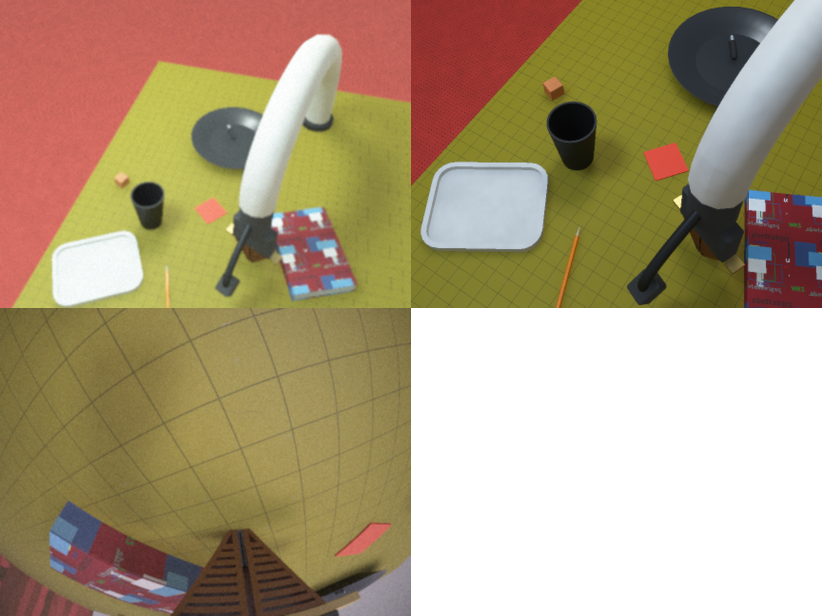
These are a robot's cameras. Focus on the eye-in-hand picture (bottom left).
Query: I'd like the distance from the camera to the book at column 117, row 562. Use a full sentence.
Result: The distance between the lens and the book at column 117, row 562 is 0.101 metres.
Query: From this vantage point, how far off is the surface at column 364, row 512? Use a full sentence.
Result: The surface at column 364, row 512 sits 0.107 metres from the camera.
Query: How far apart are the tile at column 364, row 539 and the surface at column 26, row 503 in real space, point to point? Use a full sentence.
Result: The 3D distance between the tile at column 364, row 539 and the surface at column 26, row 503 comes to 0.327 metres.
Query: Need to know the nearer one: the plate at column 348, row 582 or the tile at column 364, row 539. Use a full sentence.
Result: Comparing the plate at column 348, row 582 and the tile at column 364, row 539, the smaller distance from the camera belongs to the tile.
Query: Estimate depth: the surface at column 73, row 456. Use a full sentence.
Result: The distance between the lens and the surface at column 73, row 456 is 0.082 metres.
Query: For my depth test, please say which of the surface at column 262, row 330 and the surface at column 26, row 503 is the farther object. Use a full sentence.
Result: Of the surface at column 262, row 330 and the surface at column 26, row 503, the one with the larger depth is the surface at column 26, row 503.
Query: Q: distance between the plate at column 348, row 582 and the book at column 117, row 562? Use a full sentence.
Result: A straight line from the plate at column 348, row 582 to the book at column 117, row 562 would be 0.324 metres long.
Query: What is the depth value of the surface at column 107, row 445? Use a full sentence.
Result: Along the camera's viewing axis, the surface at column 107, row 445 is 0.078 metres out.
